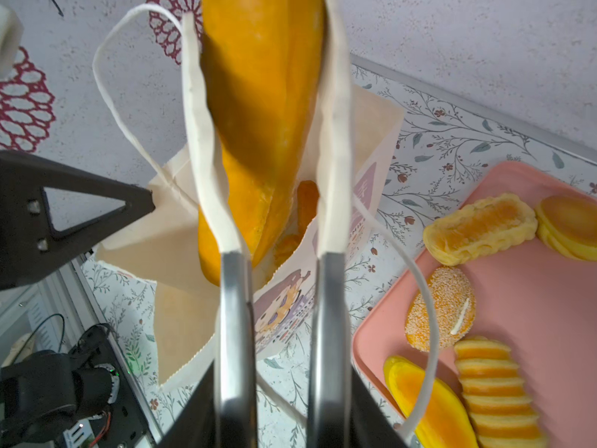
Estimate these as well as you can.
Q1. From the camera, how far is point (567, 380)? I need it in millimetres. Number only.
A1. 314

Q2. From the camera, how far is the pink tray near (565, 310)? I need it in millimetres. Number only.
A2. 339

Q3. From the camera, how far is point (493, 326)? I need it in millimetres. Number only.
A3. 344

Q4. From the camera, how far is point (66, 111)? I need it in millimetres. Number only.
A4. 401

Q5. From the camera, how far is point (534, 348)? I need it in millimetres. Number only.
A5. 329

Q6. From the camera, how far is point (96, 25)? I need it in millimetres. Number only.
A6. 371

